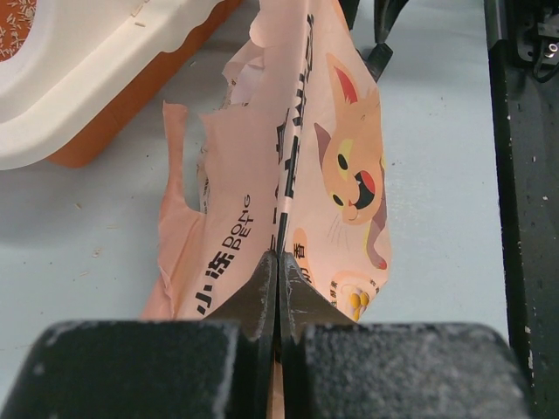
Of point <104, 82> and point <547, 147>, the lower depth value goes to point <104, 82>.
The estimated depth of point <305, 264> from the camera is 6.5 inches.
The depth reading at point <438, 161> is 13.4 inches.
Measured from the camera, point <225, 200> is 7.7 inches away.
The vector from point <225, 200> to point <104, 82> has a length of 4.3 inches.
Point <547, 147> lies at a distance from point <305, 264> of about 13.2 inches.
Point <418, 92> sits 14.1 inches from the camera.
